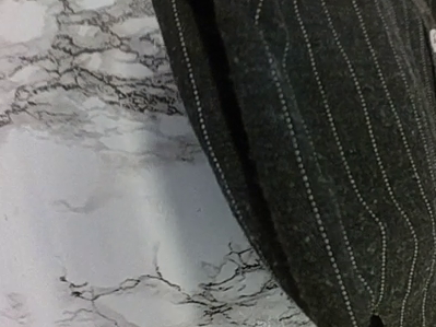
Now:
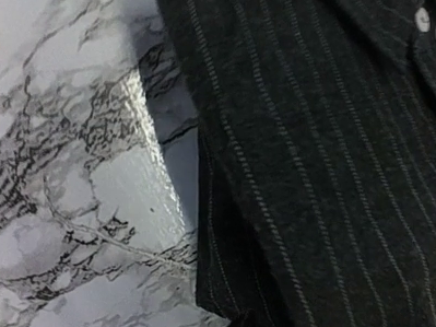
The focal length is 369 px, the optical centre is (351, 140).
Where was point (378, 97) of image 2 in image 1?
moved
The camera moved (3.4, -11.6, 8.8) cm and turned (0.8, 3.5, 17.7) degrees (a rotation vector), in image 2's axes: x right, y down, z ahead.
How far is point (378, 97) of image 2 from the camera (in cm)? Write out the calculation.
In image 1: it moved, so can't triangulate
Depth by eye ~ 12.1 cm
